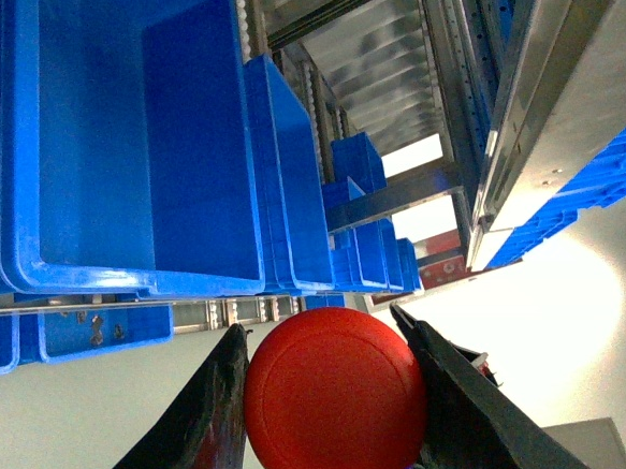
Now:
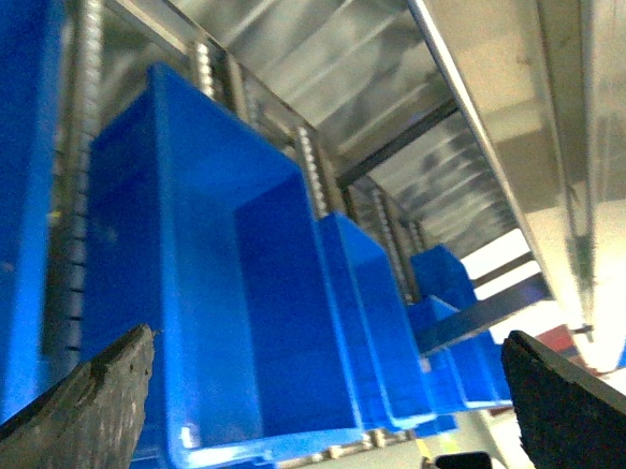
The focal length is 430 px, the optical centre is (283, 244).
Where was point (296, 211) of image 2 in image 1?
[219, 40]
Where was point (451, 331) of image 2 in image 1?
[360, 211]
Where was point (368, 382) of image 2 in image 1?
[276, 243]
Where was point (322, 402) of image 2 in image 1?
[225, 254]
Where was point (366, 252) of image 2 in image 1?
[290, 116]
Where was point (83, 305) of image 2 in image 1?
out of view
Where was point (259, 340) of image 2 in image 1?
[161, 185]
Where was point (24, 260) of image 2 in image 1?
out of view
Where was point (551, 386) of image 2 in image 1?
on the gripper
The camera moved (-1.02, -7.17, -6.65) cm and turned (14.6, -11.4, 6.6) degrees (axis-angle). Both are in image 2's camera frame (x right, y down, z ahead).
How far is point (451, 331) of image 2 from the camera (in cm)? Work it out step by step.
Same point in image 1: (360, 211)
Lens distortion: small
Without the rotation = (360, 211) rotated by (-14.6, 11.4, -6.6) degrees = (456, 308)
Parallax in y = 308 − 331 = -23 px
Pixels from centre = 308 − 244 = 64 px
Depth = (focal length × move down − pixels from centre × move ahead) / parallax = (430 × (-7.17) − 64 × (-6.65)) / (-23) = (-3083.1 − (-425.6)) / (-23) = -2657.5 / (-23) = 115.5 cm
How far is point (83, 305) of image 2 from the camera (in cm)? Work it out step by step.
Same point in image 1: out of view, so can't triangulate
Estimated depth ≈ 48.8 cm
